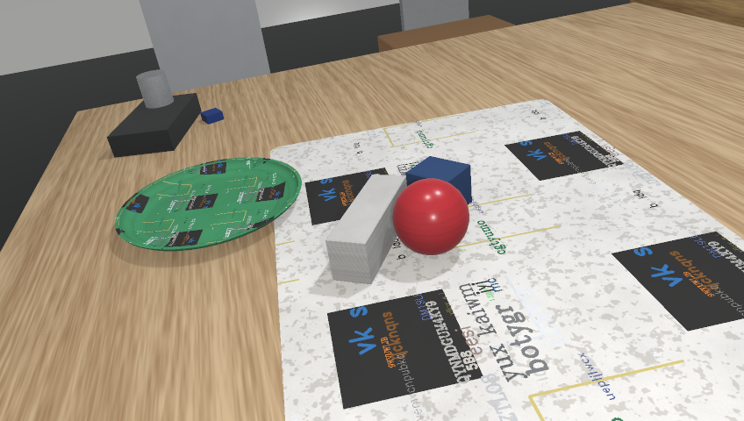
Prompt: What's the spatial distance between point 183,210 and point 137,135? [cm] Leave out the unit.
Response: 19

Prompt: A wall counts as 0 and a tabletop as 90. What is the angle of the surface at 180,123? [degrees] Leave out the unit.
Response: 1

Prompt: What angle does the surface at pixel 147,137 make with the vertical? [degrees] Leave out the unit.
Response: 1

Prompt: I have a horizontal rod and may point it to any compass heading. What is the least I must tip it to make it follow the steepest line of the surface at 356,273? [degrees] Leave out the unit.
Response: 90

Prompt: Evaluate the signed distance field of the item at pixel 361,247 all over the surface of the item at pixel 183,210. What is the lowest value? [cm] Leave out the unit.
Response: 7

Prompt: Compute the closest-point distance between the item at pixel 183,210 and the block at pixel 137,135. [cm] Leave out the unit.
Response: 10

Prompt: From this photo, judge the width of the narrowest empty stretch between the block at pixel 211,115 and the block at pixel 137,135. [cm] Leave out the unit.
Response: 1

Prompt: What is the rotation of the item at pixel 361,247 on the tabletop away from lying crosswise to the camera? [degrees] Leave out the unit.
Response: 71

